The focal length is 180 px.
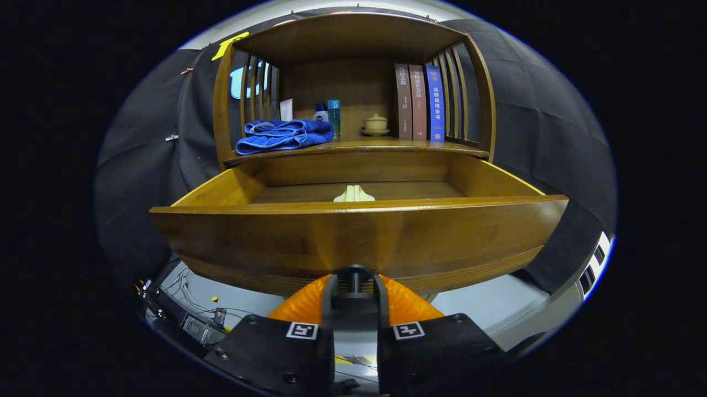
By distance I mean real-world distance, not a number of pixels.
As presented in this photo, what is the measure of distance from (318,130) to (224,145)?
0.21 meters

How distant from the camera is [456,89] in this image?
31.6 cm

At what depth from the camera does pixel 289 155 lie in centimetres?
29.0

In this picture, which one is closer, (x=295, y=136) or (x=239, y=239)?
(x=239, y=239)

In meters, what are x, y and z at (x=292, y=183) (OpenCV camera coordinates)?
(-0.160, -0.064, 0.421)

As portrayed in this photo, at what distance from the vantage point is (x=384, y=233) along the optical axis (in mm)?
125

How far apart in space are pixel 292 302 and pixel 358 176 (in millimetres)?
351

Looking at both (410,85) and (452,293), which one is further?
(452,293)

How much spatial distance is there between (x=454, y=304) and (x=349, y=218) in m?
0.80

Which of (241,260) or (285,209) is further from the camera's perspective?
(241,260)

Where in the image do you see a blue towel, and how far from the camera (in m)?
(283, 136), 0.300 m

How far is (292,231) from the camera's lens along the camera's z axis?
0.12 meters

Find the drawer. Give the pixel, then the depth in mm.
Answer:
(360, 231), 124 mm

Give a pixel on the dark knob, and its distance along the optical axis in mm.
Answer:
(354, 274), 137 mm

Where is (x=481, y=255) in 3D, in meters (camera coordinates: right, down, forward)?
(0.122, 0.057, 0.141)

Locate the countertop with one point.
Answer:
[381, 146]

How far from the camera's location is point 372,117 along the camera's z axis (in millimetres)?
490

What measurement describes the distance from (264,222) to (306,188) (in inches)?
11.49

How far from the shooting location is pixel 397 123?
1.442ft

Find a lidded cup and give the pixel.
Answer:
[376, 123]

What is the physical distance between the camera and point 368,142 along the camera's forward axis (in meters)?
0.35

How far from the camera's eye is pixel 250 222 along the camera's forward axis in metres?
0.12
